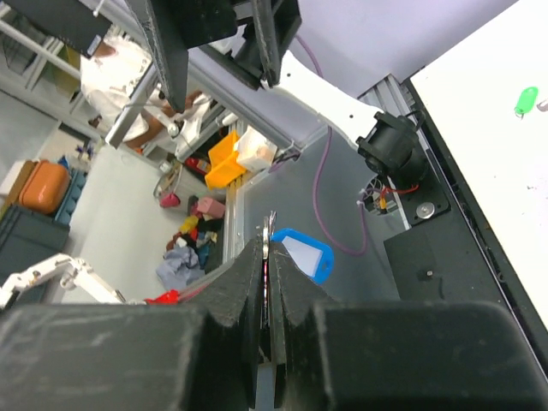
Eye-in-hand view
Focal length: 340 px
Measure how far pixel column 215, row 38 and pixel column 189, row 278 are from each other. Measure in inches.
approximately 92.4 inches

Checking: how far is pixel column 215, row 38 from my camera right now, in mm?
approximately 230 millimeters

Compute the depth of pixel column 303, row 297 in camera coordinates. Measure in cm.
approximately 8.3 centimeters

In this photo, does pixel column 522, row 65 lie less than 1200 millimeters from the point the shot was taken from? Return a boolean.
true

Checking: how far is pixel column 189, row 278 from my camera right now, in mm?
approximately 2417 millimeters

